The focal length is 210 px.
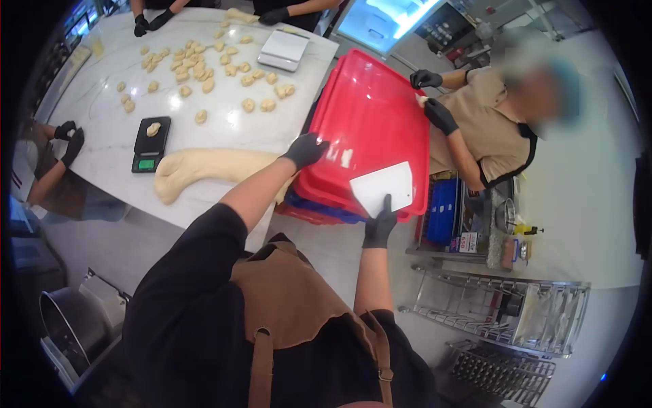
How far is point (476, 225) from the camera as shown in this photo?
67.74 inches

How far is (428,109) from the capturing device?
629mm

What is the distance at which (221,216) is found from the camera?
0.347 meters

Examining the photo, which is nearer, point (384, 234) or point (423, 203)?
point (384, 234)

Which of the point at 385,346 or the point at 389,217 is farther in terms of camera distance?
the point at 389,217

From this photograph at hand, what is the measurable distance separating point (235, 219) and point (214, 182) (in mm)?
261

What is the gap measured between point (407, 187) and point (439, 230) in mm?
1458

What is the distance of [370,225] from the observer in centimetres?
57.3

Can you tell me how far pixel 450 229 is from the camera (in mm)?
1695

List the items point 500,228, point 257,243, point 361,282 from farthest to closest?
point 500,228 → point 257,243 → point 361,282

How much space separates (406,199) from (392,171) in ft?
0.309

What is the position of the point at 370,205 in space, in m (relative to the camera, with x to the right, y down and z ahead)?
(0.110, -0.002, 0.582)

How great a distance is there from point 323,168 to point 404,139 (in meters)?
0.330

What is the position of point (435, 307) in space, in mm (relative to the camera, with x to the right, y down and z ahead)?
(1259, 1227, 2077)

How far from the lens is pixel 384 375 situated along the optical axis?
195 mm

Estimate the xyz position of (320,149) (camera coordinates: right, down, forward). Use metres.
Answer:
(-0.030, -0.154, 0.555)

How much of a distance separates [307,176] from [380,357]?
465 millimetres

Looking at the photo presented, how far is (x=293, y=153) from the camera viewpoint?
51.1 centimetres

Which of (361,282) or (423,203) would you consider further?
(423,203)

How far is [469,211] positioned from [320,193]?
5.979 ft

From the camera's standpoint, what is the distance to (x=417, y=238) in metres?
1.930

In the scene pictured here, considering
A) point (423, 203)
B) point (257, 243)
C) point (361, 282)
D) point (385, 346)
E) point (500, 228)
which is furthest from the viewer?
point (500, 228)

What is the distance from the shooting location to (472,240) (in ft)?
4.161
